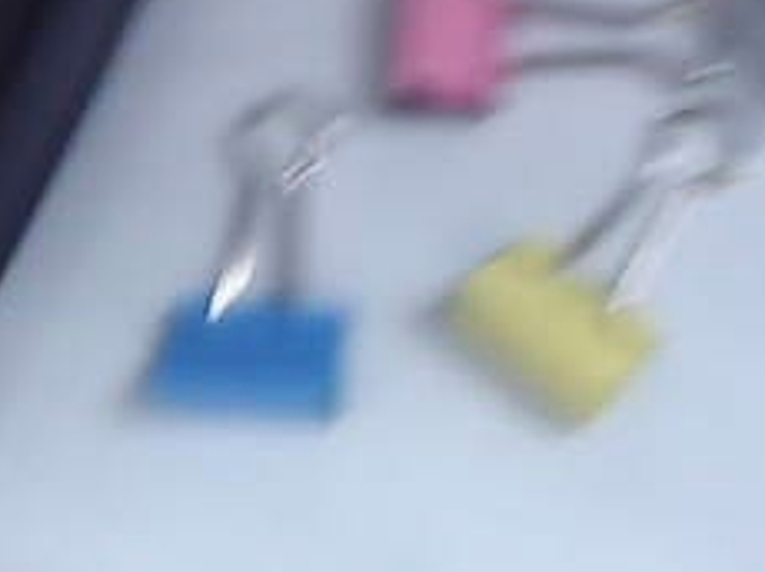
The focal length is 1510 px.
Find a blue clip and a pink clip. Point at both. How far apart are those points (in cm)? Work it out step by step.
Blue clip: at (244, 350), depth ≈ 21.5 cm
Pink clip: at (444, 58), depth ≈ 22.3 cm
Offset in the image plane ≈ 5.2 cm
Depth offset = 22.3 - 21.5 = 0.8 cm
Distance = √(offset in the image plane² + depth offset²) = √(5.2² + 0.8²) = 5.3 cm
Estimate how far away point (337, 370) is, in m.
0.218
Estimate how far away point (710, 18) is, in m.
0.229
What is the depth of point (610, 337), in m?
0.213
